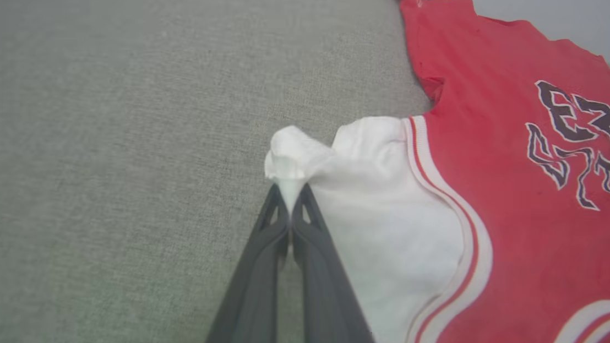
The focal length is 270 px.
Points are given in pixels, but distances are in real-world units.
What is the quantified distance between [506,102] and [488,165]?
3.36 inches

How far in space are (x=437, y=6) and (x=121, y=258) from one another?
1.320 ft

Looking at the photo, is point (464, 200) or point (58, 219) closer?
point (58, 219)

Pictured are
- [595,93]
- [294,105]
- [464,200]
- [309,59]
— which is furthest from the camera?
[595,93]

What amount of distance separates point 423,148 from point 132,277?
0.185m

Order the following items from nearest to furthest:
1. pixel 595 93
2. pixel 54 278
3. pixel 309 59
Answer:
pixel 54 278 < pixel 309 59 < pixel 595 93

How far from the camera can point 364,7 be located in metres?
0.296

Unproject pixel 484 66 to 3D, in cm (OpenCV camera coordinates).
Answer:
(17.5, -10.3, 25.8)

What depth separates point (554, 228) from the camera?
17.4 centimetres

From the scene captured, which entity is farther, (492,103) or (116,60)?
(492,103)

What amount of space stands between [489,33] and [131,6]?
388 mm

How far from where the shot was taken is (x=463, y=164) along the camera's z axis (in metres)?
0.184

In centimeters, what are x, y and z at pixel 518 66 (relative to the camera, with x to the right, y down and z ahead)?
(22.6, -11.1, 27.8)

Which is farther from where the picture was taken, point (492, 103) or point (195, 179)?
point (492, 103)

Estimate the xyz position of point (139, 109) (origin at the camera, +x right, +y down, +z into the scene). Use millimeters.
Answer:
(-106, -40, 168)

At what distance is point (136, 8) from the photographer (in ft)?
0.735

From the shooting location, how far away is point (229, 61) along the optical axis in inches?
7.99

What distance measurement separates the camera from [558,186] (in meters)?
0.191

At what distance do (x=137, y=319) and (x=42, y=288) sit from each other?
0.048 meters

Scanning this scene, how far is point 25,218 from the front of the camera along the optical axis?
128 millimetres

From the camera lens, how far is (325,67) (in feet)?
0.714

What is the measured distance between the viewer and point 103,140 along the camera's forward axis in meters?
0.154
